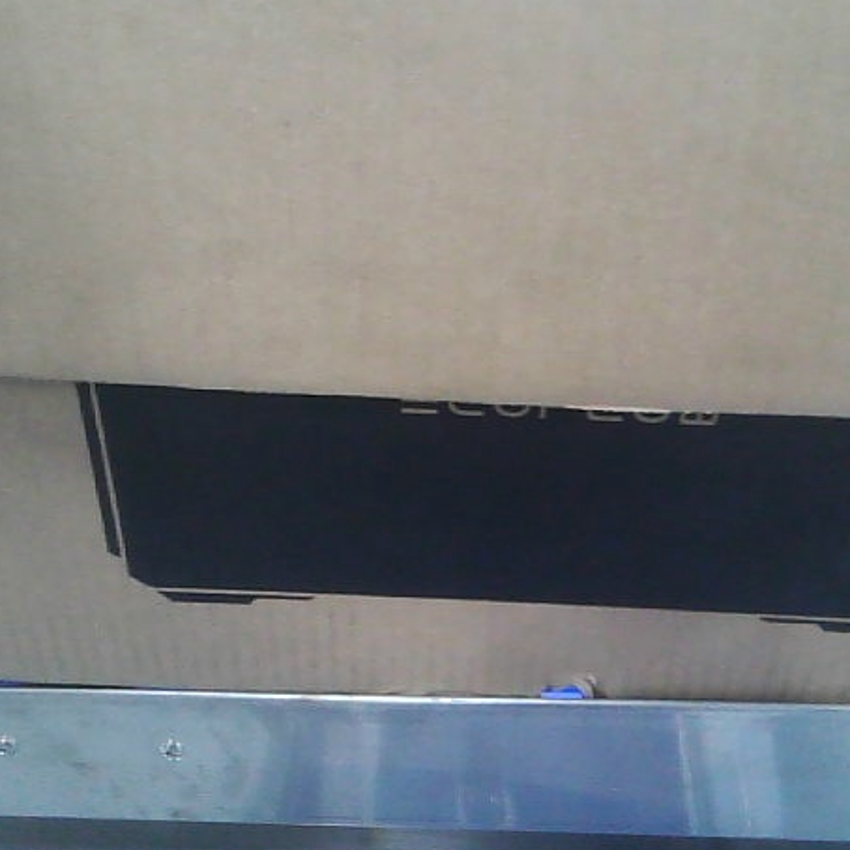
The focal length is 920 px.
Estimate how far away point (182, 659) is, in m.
0.29
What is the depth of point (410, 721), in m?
0.30
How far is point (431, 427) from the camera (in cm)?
24.8
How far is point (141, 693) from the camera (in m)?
0.30
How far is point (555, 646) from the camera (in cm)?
28.5
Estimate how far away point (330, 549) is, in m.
0.27
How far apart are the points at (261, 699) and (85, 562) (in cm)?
7.2
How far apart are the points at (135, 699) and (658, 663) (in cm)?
16.9
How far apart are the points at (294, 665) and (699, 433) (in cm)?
14.5
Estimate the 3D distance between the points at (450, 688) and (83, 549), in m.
0.12
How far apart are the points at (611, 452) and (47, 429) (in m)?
0.15
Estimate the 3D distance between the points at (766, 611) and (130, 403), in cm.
19.3
